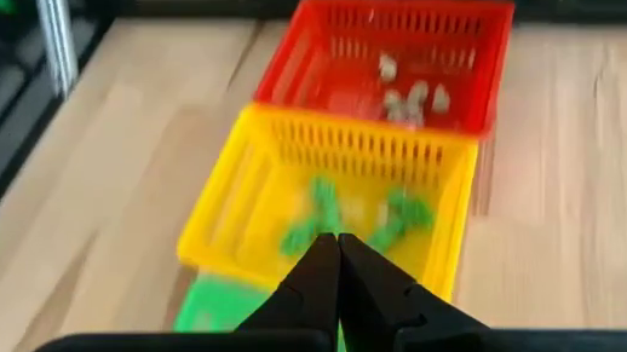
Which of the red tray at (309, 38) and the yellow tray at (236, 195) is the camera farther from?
The red tray, it's more distant.
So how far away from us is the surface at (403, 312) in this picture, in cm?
Roughly 6.3 cm from the viewpoint.
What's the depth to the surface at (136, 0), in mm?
About 429 mm.
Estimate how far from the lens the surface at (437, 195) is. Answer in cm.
It's about 26.1 cm away.
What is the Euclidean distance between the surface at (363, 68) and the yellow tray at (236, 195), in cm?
About 15.6 cm.
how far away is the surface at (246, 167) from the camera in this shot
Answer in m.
Estimated at 0.271 m.
